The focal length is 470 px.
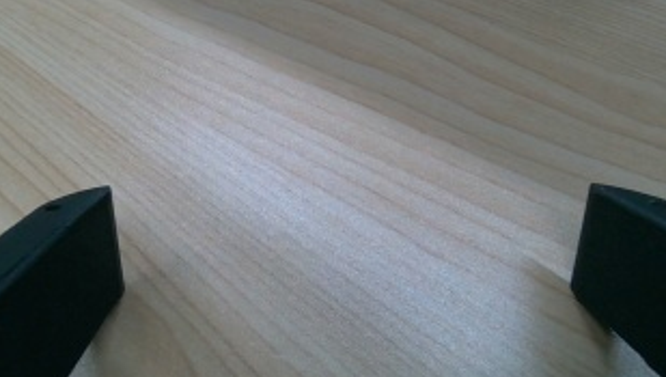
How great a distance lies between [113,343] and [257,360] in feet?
0.105

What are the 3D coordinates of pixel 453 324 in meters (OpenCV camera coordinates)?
(0.029, 0.033, 0.117)

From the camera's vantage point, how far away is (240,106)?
0.513 feet

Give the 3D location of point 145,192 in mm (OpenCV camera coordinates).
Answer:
(-55, 1, 134)

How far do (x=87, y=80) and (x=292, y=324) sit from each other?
11.4cm

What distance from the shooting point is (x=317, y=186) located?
13.9 centimetres

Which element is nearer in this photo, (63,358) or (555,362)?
(63,358)

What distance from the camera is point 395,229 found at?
132 mm

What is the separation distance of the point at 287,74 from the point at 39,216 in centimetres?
10.8

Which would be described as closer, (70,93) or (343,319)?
(343,319)

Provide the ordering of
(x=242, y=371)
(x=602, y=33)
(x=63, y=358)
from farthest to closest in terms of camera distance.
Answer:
(x=602, y=33) > (x=242, y=371) > (x=63, y=358)

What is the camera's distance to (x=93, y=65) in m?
0.164

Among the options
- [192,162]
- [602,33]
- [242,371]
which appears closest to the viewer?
[242,371]

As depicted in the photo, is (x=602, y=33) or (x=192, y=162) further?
(x=602, y=33)

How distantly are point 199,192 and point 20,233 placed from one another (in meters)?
0.067

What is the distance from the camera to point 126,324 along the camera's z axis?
0.348 feet

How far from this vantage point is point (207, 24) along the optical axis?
182 mm

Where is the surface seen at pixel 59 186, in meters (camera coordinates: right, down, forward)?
(-0.081, -0.001, 0.134)

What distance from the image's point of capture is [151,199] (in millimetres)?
133

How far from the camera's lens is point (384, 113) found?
15.8cm

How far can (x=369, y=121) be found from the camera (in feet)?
0.509

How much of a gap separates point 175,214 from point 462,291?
8.0 centimetres
